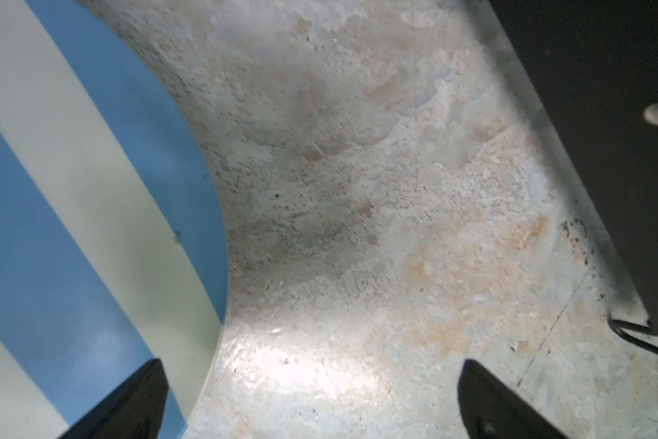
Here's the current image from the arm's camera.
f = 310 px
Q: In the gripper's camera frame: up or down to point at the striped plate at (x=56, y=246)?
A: Up.
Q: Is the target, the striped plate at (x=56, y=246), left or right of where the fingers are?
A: Left.
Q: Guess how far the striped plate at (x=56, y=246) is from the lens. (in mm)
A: 108 millimetres.
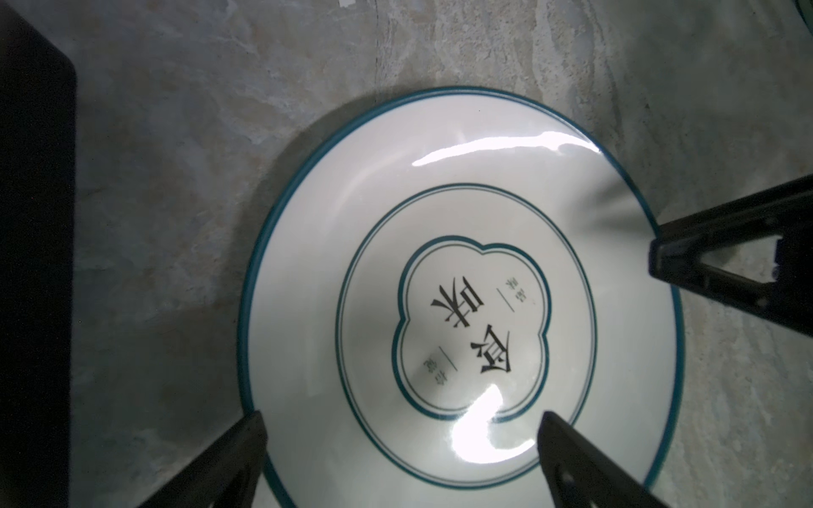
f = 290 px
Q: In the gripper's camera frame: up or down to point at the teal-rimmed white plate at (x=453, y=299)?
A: Up.
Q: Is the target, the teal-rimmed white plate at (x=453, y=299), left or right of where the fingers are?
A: Right.
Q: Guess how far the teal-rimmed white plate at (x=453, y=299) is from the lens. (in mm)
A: 135 millimetres.
